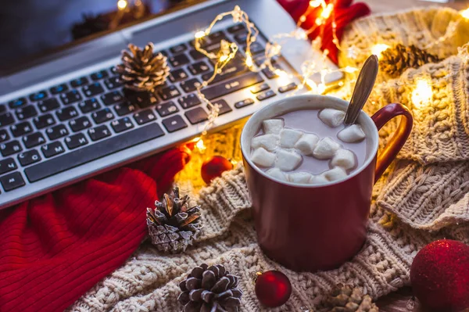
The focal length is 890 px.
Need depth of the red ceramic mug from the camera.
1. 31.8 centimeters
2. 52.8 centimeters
2. 52.8 centimeters
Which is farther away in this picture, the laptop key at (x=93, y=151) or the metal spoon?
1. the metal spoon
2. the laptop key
2. the laptop key
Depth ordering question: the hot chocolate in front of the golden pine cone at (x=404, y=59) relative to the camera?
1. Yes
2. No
1. Yes
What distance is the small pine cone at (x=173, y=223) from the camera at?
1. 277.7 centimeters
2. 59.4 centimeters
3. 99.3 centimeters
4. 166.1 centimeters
2. 59.4 centimeters
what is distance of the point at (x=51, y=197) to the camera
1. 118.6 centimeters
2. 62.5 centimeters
2. 62.5 centimeters
